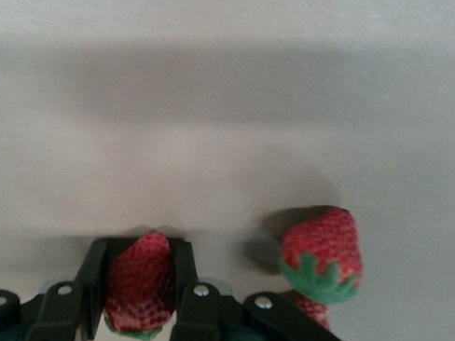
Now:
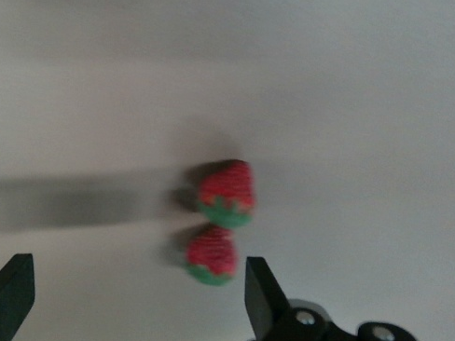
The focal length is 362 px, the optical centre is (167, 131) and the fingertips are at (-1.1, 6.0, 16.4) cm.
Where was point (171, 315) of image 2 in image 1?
out of view
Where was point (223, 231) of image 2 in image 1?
[313, 306]
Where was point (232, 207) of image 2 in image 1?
[328, 272]
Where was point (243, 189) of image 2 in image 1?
[345, 248]
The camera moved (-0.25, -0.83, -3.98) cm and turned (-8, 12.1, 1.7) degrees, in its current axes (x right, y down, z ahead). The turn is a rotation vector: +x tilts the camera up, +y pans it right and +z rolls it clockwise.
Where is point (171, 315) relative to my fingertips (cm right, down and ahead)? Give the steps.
Same point in image 1: out of view, so can't triangulate
Estimated depth ≈ 24.9 cm
Right of the camera = (x − centre x) × depth ÷ focal length = (171 − 167) × 24.9 ÷ 362 = 0.3 cm
Down from the camera = (y − centre y) × depth ÷ focal length = (315 − 131) × 24.9 ÷ 362 = 12.7 cm
Offset = (right, down, depth) − fingertips = (0.3, 12.7, 24.9) − (-1.1, 6.0, 16.4) = (1.4, 6.7, 8.5) cm
If I closed now, would that point be between the fingertips? no
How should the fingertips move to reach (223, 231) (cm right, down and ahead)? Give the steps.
Same point in image 1: (313, 306)
Lens distortion: small
Corrected for the turn = (313, 306) rotated by (8, -12.1, -1.7) degrees = (229, 236)
Shift in x = 229 − 223 = 6 px, too small to triangulate
Estimated depth ≈ 21.7 cm
Right of the camera = (x − centre x) × depth ÷ focal length = (223 − 167) × 21.7 ÷ 362 = 3.4 cm
Down from the camera = (y − centre y) × depth ÷ focal length = (231 − 131) × 21.7 ÷ 362 = 6.0 cm
Offset = (right, down, depth) − fingertips = (3.4, 6.0, 21.7) − (-1.1, 6.0, 16.4) = (4.5, 0.0, 5.3) cm
If I closed now, would that point be between the fingertips? no
